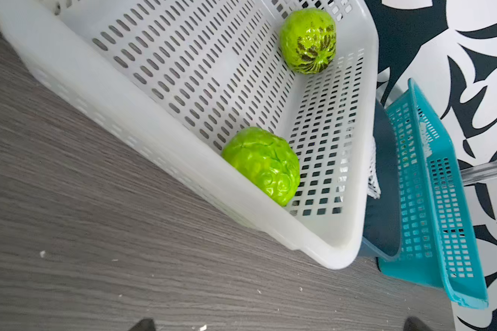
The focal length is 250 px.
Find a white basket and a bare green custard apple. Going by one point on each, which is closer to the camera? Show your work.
White basket: pixel (156, 49), depth ≈ 22.1 cm
Bare green custard apple: pixel (309, 25), depth ≈ 30.3 cm
Compare the depths: 22.1 < 30.3
Closer: white basket
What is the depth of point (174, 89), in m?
0.225
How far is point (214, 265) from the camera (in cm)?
21.7
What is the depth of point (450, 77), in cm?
53.3
